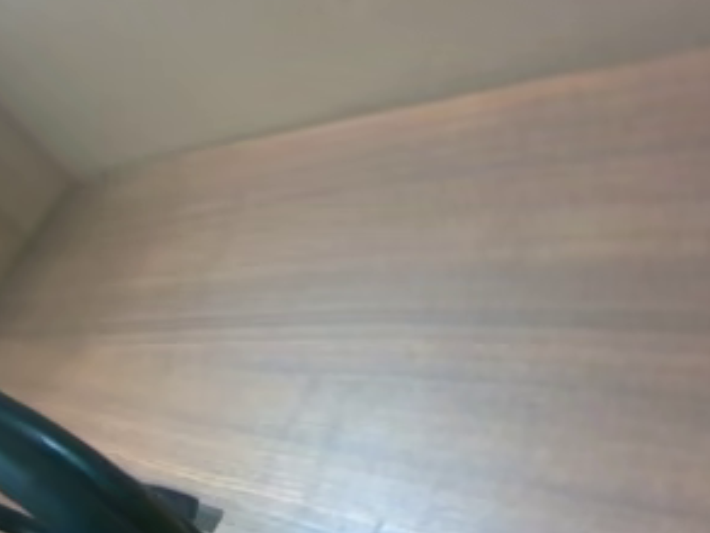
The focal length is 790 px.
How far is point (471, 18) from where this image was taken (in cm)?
63.6

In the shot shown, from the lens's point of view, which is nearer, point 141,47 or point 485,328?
point 485,328

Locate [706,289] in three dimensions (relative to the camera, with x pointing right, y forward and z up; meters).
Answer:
(0.184, 0.446, -0.013)

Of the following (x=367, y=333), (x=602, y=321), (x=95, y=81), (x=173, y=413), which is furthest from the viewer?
(x=95, y=81)

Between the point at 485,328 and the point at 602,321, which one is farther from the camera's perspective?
the point at 485,328

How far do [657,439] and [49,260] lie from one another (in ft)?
2.506

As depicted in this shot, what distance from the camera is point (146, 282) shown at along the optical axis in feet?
2.550

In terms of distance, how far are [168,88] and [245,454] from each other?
0.457 m

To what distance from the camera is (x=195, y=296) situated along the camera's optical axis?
2.335 feet

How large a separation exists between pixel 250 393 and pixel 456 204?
0.682 ft

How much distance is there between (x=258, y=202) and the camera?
29.88 inches

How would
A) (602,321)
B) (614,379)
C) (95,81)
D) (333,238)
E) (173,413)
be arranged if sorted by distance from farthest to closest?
(95,81) > (333,238) > (173,413) > (602,321) > (614,379)

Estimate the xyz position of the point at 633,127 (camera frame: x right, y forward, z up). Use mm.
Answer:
(182, 556, 91)

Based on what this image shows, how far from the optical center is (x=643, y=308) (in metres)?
0.458

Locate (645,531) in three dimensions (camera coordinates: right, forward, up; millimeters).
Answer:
(132, 375, -123)

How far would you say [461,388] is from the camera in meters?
0.486

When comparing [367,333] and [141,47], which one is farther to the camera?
[141,47]

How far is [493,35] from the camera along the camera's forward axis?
2.103 ft

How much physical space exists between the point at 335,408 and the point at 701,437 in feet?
0.733

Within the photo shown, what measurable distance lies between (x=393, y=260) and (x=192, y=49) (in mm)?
336

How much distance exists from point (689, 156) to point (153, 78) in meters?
0.542

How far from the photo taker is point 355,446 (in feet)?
1.632

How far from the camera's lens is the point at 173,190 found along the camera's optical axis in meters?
0.877
